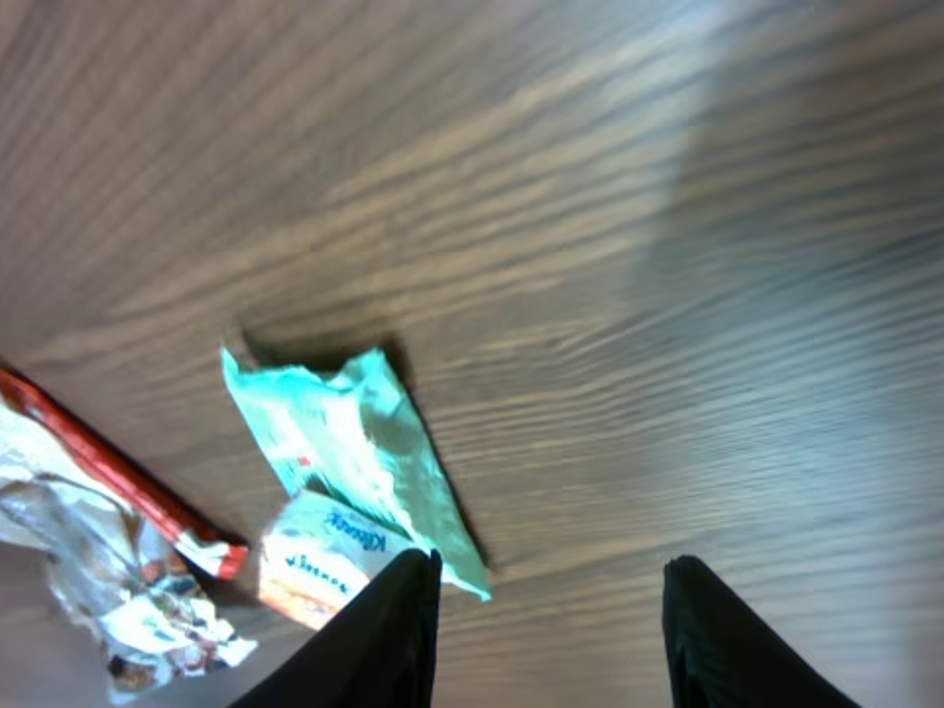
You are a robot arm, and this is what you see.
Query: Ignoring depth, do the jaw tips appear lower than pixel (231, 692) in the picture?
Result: No.
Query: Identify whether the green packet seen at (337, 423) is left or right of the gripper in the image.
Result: Left.
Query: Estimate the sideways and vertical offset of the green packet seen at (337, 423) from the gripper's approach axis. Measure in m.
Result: It's 0.077 metres to the left and 0.043 metres down in the gripper's frame.
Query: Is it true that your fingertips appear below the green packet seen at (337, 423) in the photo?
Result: Yes.
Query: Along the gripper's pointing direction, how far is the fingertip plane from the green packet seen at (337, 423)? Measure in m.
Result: Close to 0.118 metres.
